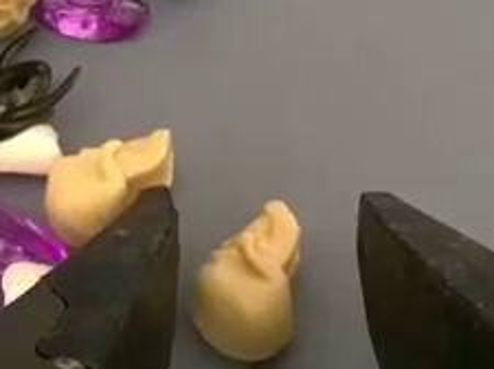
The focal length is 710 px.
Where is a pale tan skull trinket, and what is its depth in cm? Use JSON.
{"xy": [251, 269], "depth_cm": 10.7}
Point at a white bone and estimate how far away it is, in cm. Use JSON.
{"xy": [27, 152], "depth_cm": 12.0}
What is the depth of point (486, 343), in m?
0.065
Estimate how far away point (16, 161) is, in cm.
12.0
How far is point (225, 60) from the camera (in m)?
0.139
